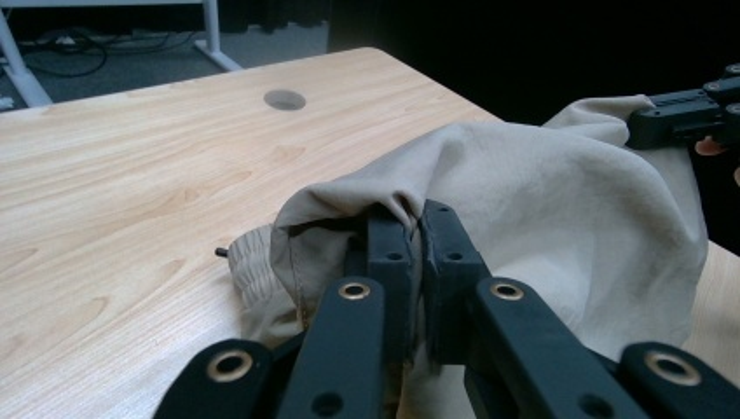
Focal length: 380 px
In this image, the depth of the fabric seen at (524, 201) is roughly 6.0 in.
In this image, the depth of pixel (280, 156) is roughly 15.0 in.
In this image, the depth of pixel (72, 229) is roughly 10.7 in.
In this image, the depth of pixel (213, 281) is roughly 10.5 in.
In this image, the depth of pixel (608, 222) is roughly 6.9 in.
In this image, the depth of pixel (416, 309) is roughly 3.4 in.
